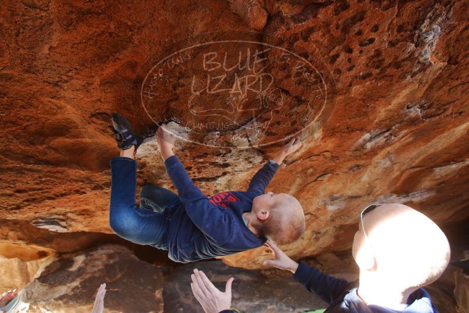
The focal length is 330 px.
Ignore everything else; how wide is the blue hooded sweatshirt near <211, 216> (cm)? Around 38.0 cm, I'd say.
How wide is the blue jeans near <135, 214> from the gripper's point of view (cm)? Roughly 23.5 cm.
